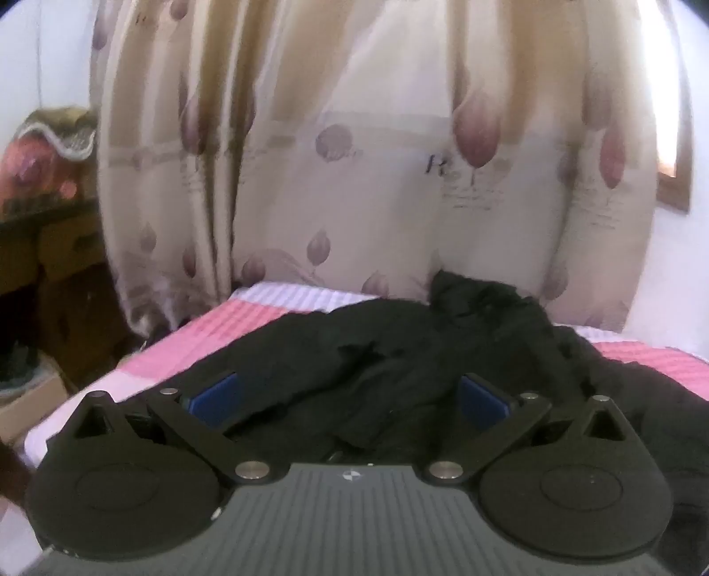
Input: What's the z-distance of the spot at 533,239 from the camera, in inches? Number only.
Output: 23.0
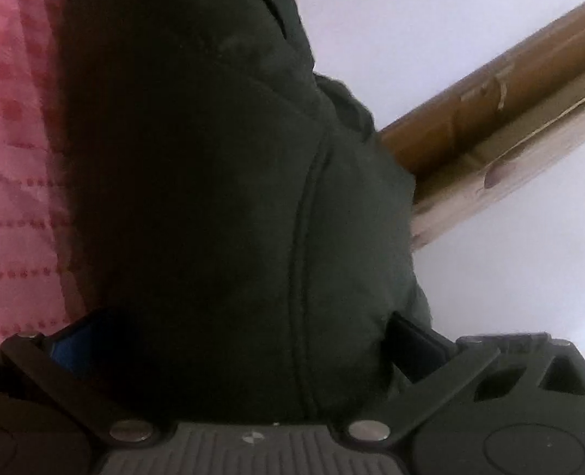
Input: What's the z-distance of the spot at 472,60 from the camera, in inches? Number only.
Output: 28.0
